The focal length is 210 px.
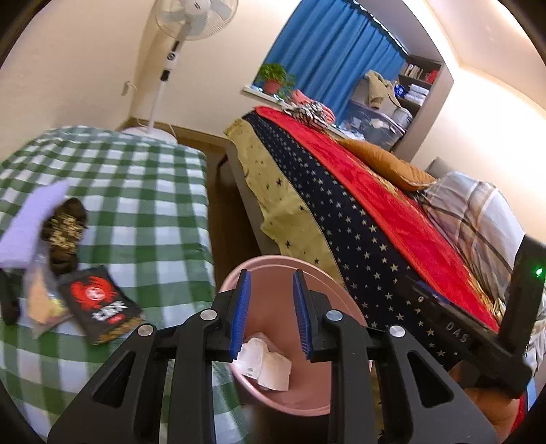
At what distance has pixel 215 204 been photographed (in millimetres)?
998

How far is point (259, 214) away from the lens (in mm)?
665

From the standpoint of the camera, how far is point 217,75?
3.720 feet

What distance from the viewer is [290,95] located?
5.861 feet

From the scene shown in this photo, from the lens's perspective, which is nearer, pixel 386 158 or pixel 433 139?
pixel 386 158

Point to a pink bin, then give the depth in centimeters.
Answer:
(259,277), 32.8 centimeters

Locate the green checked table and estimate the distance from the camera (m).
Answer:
(137, 191), 0.280 m

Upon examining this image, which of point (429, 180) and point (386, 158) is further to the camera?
point (429, 180)

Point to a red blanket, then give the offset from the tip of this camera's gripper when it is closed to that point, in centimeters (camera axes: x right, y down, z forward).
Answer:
(375, 204), offset (19.8, -7.0, 23.9)

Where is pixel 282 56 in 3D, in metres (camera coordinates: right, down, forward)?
(0.092, -1.677, 1.631)

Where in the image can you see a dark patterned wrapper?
(65, 228)

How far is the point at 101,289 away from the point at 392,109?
2838mm

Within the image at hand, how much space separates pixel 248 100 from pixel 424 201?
1.325 m

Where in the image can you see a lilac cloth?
(31, 225)

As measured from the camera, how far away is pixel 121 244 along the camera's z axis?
20.6 cm

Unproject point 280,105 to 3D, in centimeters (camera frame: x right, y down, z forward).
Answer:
(5.8, -91.1, 145.4)

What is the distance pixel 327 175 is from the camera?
1.477ft

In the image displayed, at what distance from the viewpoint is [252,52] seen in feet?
3.567

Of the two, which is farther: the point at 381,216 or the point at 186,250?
the point at 381,216

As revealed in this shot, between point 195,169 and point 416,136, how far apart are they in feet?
8.902

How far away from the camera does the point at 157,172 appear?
34.5 cm

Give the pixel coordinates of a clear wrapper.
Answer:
[41, 304]

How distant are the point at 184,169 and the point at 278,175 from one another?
0.962 ft
